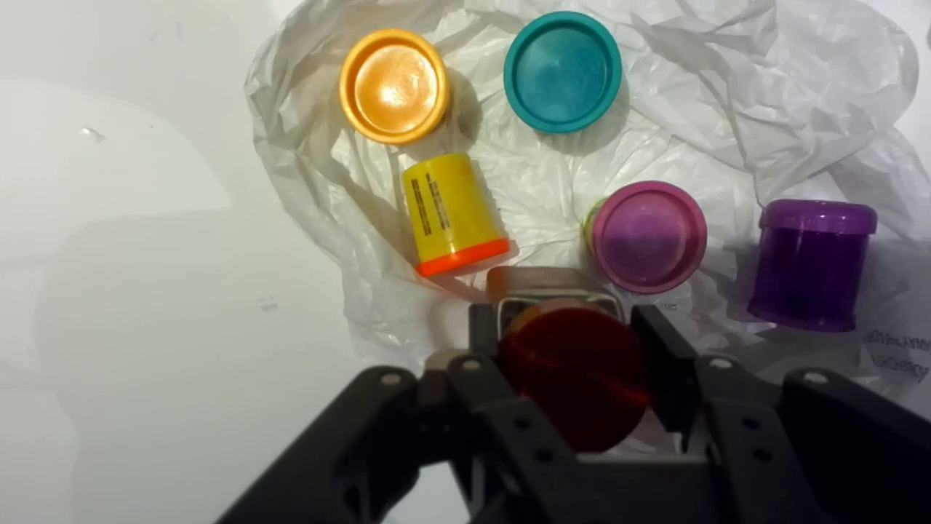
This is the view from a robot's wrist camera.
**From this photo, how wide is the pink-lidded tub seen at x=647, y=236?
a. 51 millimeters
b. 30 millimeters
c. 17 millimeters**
a.

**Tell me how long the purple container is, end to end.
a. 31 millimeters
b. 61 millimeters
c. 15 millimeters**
b.

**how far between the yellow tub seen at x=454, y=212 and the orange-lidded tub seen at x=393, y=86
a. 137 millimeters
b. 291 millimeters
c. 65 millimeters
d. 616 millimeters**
c.

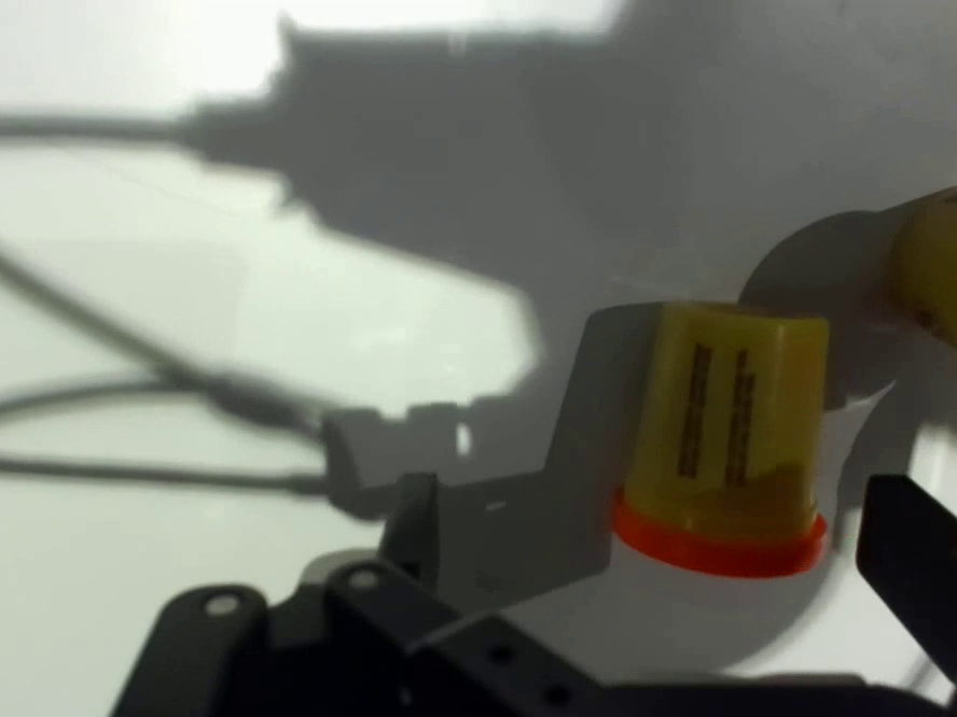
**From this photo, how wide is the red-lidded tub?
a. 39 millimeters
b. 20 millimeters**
a.

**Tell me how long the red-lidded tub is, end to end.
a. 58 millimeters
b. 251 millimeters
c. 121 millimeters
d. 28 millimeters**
a.

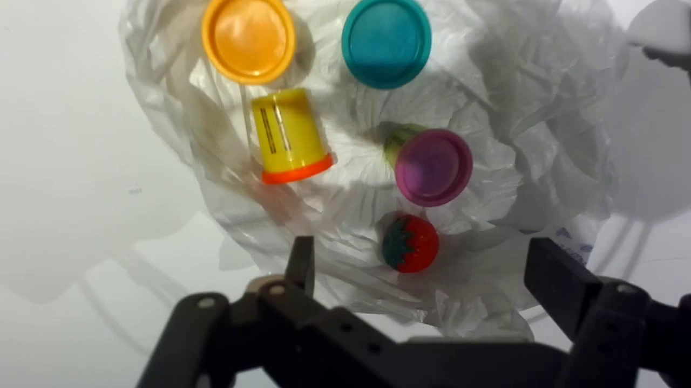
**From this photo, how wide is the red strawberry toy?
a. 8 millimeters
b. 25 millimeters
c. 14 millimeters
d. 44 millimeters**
d.

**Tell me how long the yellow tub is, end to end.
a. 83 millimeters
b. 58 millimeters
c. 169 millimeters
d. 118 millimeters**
b.

